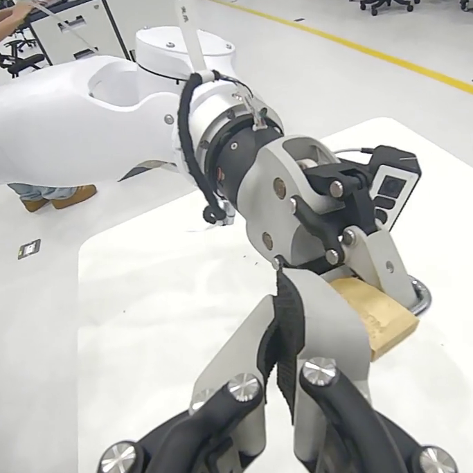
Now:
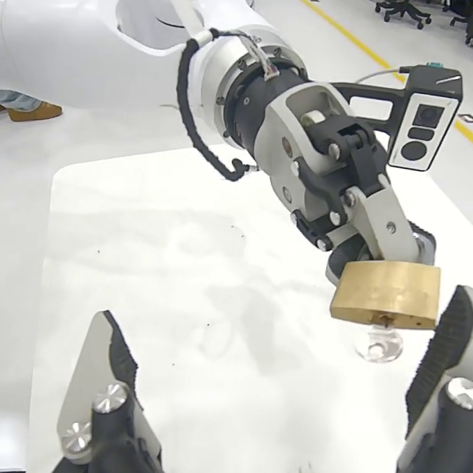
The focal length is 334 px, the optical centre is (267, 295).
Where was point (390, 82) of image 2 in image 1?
[394, 71]
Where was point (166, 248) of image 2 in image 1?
[189, 292]
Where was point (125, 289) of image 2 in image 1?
[155, 340]
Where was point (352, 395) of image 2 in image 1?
[409, 407]
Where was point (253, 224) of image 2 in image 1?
hidden
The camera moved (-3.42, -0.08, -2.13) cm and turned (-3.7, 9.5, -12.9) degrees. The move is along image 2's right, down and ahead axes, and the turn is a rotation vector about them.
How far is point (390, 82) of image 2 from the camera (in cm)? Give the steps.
Same point in image 1: (394, 71)
Lens distortion: too large to triangulate
Depth by eye ~ 268.6 cm
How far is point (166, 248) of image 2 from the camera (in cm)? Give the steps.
Same point in image 1: (189, 292)
Lens distortion: small
Without the rotation = (189, 292) rotated by (3.7, -9.5, 12.9) degrees = (133, 245)
Disparity in x = 133 - 166 = -33 px
Pixels from centre = 133 - 267 = -134 px
Depth = (focal length * move right - pixels from centre * move ahead) / disparity = (334 * (-3.42) - (-134) * (-2.13)) / (-33) = (-1142.28 - 285.42) / (-33) = -1427.7 / (-33) = 43.3 cm
